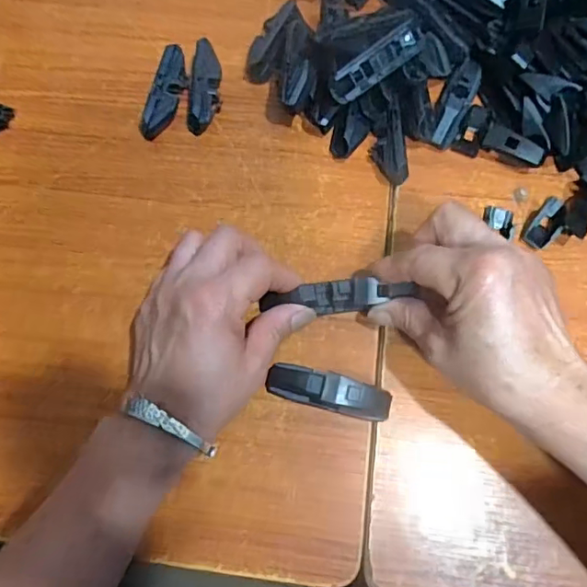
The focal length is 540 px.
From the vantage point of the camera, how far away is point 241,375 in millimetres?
298

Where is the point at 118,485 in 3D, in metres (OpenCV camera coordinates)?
(-0.089, 0.098, 0.275)

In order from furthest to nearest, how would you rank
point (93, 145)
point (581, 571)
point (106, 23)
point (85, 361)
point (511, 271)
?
point (106, 23), point (93, 145), point (85, 361), point (581, 571), point (511, 271)

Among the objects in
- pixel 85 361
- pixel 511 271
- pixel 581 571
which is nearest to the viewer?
pixel 511 271

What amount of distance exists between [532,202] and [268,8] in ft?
0.867

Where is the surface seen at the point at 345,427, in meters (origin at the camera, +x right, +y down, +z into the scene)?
(0.032, 0.083, 0.335)

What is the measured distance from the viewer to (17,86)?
42.5cm

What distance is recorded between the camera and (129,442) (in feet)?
0.928

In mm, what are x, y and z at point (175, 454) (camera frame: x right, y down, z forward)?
(-62, 85, 284)

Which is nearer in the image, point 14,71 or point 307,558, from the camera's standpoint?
point 307,558

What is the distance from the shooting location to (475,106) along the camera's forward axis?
0.403m

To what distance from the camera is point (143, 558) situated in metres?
0.312

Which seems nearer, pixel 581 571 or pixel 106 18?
pixel 581 571

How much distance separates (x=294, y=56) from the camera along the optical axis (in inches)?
15.29

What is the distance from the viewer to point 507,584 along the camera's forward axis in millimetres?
308

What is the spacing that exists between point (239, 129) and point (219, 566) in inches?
11.71

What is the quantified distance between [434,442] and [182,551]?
0.534ft

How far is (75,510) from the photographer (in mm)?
271

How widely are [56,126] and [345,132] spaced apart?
222 mm

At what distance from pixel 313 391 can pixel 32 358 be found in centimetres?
18.7

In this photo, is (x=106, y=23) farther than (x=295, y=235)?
Yes

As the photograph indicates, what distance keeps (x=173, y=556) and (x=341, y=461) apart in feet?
0.369

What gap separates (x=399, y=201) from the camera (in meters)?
0.383
